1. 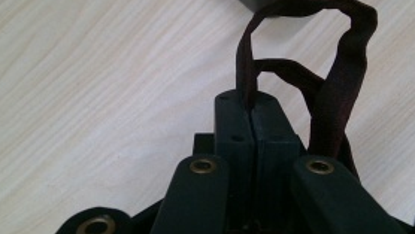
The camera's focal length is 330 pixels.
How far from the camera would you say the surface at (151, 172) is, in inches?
8.0
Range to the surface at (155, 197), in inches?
7.9
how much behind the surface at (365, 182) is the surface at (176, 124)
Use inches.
1.2
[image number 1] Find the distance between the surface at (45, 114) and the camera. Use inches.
9.0
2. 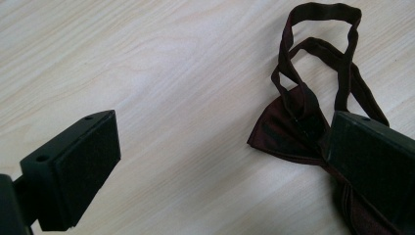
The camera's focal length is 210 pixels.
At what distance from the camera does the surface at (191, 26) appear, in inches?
6.7
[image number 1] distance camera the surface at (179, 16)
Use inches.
9.0
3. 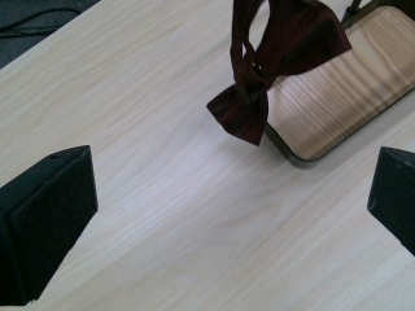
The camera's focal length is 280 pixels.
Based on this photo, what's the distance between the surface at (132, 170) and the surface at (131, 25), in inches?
7.8
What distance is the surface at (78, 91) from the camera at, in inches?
13.8
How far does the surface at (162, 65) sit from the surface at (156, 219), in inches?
7.2
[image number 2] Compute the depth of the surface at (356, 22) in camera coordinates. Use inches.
6.1
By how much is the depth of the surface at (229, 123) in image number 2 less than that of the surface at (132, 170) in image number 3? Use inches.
5.8
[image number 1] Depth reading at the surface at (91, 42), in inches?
9.3
